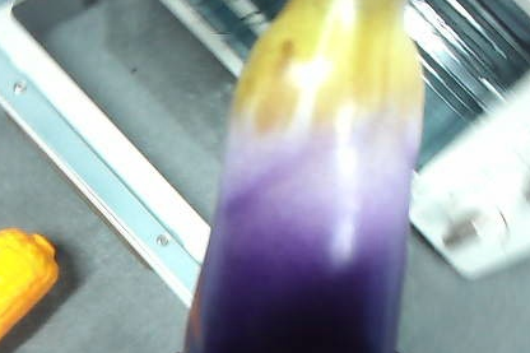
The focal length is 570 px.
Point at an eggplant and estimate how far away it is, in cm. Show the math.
Pixel: (289, 349)
Edges: (212, 228), (406, 242)
Apparent span = sqrt((406 - 212)^2 + (242 - 228)^2) = 195 px
True span ≈ 3.2 cm
Distance = focal length * true span / apparent span = 570 * 3.2 / 195 = 9.4 cm
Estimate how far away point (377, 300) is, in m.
0.091
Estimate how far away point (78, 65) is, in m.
0.388
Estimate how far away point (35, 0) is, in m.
0.392
